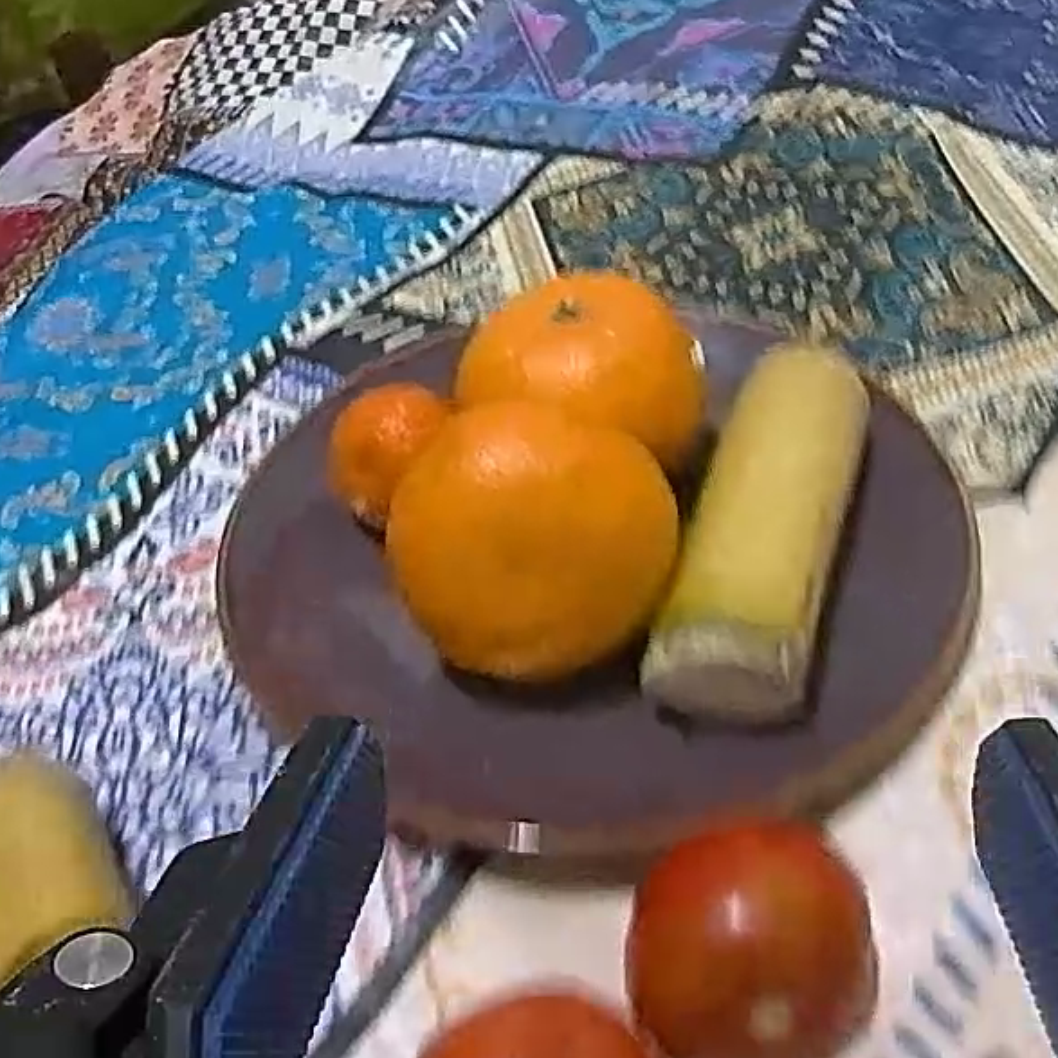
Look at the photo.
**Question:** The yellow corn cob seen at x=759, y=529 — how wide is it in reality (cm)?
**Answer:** roughly 3.6 centimetres

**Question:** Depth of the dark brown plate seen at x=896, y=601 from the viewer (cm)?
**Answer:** roughly 26.6 centimetres

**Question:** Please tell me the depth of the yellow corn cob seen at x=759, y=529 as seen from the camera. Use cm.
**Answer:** roughly 25.5 centimetres

